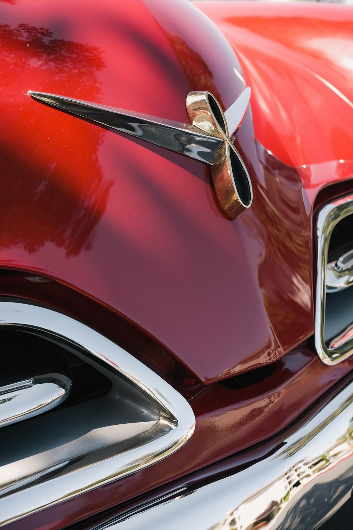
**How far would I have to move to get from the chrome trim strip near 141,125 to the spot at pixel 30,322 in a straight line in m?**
0.200 m

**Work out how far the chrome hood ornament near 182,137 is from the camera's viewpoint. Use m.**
0.718 m

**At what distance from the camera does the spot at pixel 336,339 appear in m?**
0.840 m

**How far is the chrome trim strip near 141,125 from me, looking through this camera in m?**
0.699 m

